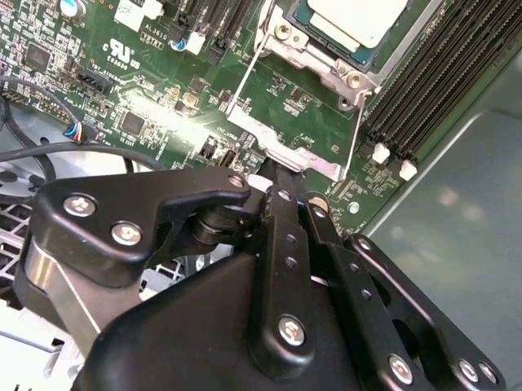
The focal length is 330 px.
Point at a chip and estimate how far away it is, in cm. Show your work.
Location: (37, 59)
Opposite edges: (32, 68), (41, 48)
Apparent size = √((41 − 32)² + (68 − 48)²) = 22 px
Real size ≈ 1.2 cm
Depth = focal length × real size ÷ apparent size = 330 × 1.2 ÷ 22 = 18.0 cm
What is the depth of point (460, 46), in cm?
16.9
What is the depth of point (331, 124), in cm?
19.0
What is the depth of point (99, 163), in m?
0.215
